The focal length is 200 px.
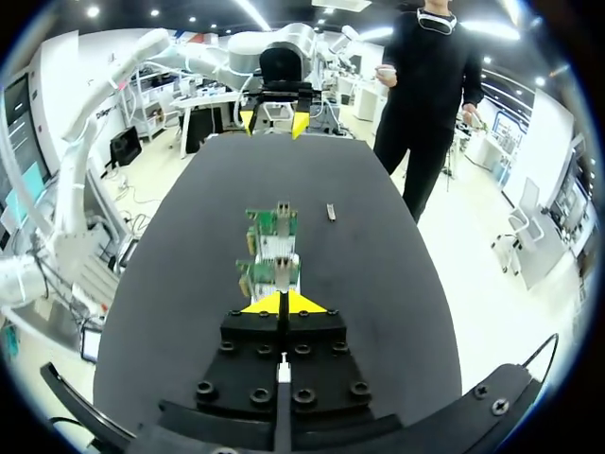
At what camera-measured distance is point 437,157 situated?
31.45 inches

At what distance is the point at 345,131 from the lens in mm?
2562

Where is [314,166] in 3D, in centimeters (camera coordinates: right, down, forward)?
(6.9, -16.5, 59.5)

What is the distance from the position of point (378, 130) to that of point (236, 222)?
988 mm

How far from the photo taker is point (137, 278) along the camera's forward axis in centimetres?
31.2

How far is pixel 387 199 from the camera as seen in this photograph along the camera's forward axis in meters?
0.498

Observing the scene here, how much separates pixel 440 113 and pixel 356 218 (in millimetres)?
759

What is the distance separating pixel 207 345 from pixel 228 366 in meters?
0.262

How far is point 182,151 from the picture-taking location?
223.7cm

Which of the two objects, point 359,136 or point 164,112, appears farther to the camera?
point 359,136

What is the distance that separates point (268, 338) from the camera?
7.0 cm

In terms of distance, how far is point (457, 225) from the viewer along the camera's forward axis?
1510 mm

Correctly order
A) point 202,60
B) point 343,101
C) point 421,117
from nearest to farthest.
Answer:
point 202,60, point 421,117, point 343,101

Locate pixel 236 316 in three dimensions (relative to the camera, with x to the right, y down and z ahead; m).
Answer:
(-0.025, 0.043, 0.080)

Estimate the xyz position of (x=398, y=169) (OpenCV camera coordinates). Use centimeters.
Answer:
(129.6, -62.4, 213.3)

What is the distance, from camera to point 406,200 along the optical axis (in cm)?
106.1

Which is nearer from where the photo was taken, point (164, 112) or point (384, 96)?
point (164, 112)

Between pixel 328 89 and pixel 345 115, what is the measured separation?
71.18 inches

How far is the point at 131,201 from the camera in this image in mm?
1678

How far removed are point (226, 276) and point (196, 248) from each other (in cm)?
10.0

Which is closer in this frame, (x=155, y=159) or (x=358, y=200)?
(x=358, y=200)

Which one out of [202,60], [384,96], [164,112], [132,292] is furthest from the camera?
[384,96]

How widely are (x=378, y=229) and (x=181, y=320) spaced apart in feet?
1.431
